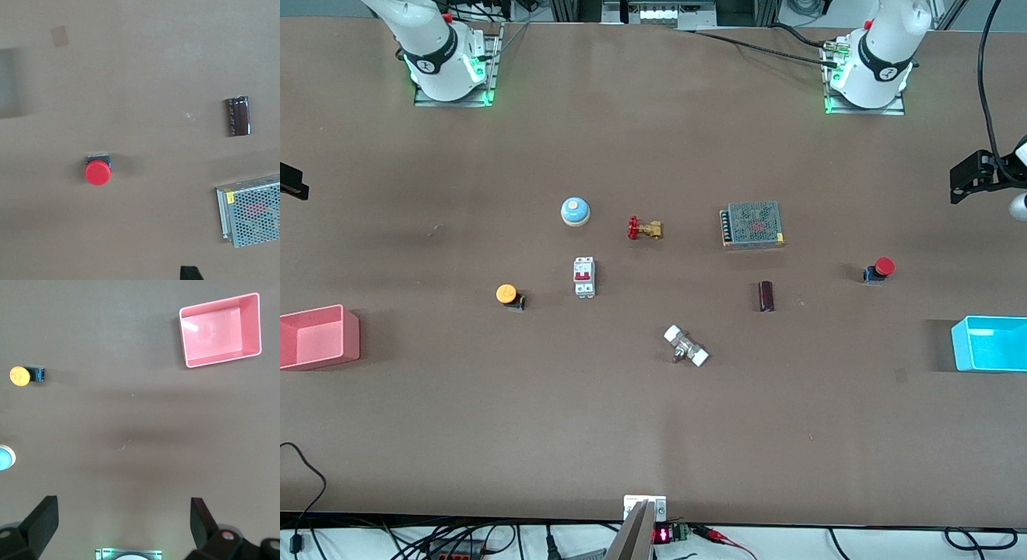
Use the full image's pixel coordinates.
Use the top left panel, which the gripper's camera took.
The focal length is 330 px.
Q: How far ahead of your fingertips is the button at (99, 172), counting only the way the gripper faces?
A: 332mm.
